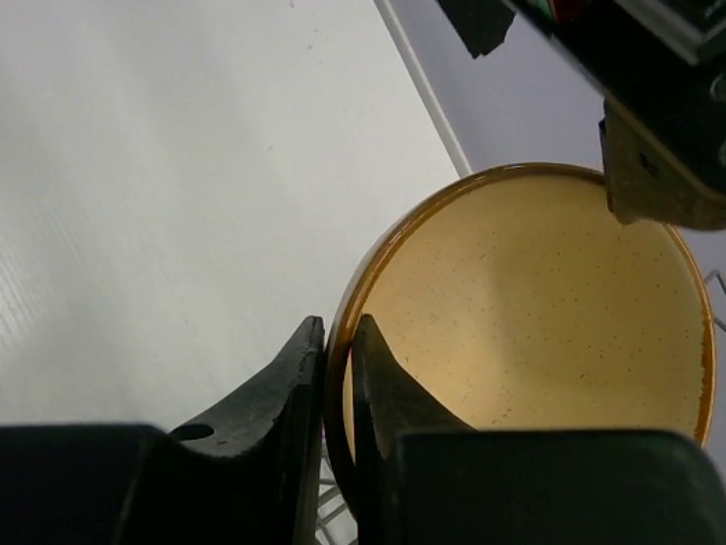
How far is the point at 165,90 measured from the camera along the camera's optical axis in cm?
46.7

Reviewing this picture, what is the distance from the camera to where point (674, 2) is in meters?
0.061

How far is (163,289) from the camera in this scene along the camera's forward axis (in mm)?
416

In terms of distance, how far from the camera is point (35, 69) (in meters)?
0.404

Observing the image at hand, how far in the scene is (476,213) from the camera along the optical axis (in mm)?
151

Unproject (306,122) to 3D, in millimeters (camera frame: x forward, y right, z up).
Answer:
(555, -58, 154)

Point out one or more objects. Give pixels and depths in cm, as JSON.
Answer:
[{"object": "tan bowl", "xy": [538, 322], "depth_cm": 16.6}]

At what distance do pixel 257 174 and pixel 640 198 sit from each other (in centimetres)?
42.3

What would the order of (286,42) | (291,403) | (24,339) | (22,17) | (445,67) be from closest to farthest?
(291,403)
(24,339)
(22,17)
(286,42)
(445,67)

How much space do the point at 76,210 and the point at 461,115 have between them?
1.503 feet

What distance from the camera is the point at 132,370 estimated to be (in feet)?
1.261

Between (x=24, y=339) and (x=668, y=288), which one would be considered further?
(x=24, y=339)

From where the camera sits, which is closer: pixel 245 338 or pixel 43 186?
pixel 43 186

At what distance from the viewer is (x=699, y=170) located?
2.77 inches

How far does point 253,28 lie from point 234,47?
0.041 metres

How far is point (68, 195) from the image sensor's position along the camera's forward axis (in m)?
0.392

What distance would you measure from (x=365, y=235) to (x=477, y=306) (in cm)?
40.2

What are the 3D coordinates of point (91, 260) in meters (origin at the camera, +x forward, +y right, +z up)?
(0.389, -0.194, 0.008)
